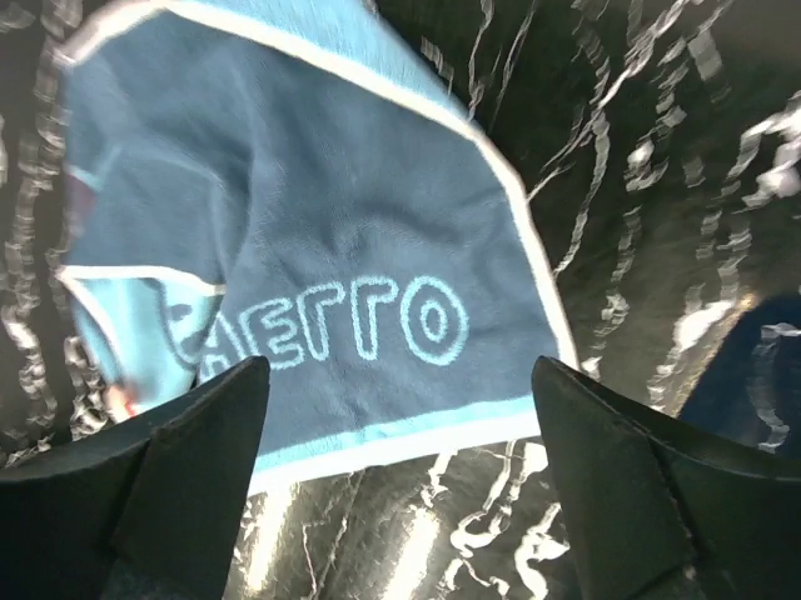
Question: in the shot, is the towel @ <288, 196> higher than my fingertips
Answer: Yes.

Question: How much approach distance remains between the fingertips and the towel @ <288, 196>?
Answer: 11.2cm ahead.

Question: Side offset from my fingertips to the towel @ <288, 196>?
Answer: My estimate is 5.5cm left.

